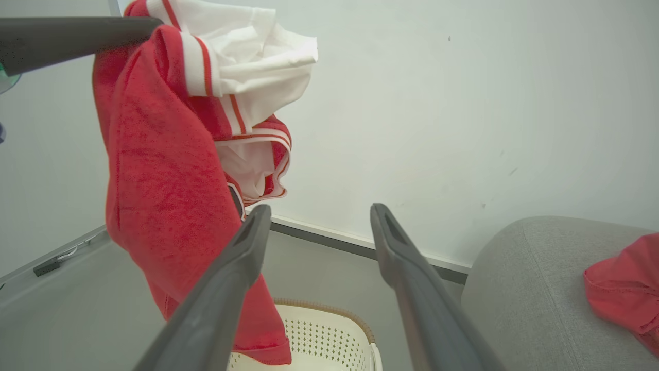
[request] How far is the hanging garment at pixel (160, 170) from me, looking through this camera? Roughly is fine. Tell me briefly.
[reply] Depth: 16 cm.
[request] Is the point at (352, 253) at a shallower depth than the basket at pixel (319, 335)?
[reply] Nope.
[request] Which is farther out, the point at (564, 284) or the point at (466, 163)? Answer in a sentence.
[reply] It's the point at (466, 163).
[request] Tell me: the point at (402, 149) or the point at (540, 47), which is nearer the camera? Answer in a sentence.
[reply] The point at (540, 47) is closer.
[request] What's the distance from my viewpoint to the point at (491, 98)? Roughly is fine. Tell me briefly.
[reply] Roughly 48 cm.
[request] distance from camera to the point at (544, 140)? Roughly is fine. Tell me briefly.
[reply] Roughly 47 cm.
